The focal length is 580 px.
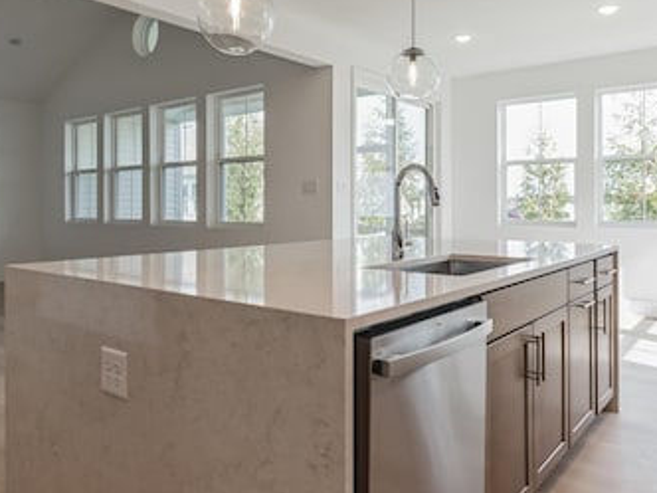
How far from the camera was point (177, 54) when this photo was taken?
6548 mm

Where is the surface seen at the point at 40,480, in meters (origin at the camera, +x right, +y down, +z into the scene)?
(-0.91, 0.73, 1.85)

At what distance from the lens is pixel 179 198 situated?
6814mm

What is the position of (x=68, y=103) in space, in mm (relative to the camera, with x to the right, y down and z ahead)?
(-3691, -2027, 8035)

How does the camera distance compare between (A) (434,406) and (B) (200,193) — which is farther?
(B) (200,193)

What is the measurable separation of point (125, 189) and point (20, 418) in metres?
5.98

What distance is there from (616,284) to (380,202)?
124 inches

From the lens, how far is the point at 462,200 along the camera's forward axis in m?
6.85

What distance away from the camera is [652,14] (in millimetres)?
4616

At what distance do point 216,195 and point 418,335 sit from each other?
5365 mm

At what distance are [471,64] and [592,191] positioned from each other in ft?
6.07

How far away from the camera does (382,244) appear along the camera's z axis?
113 inches

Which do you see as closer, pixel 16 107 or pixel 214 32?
pixel 214 32

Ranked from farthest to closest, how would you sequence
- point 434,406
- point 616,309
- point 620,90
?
point 620,90 → point 616,309 → point 434,406

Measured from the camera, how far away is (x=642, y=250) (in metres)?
5.75

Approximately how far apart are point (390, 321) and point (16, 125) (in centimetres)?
861

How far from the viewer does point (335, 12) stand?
472 cm

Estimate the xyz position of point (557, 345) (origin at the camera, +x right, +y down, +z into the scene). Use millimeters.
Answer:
(829, 356, 2136)

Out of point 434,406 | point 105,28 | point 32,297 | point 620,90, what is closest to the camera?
point 434,406

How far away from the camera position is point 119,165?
24.7 feet

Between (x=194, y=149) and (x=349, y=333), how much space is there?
230 inches

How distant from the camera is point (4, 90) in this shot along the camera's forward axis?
7844 mm

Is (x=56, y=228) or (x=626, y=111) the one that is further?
(x=56, y=228)
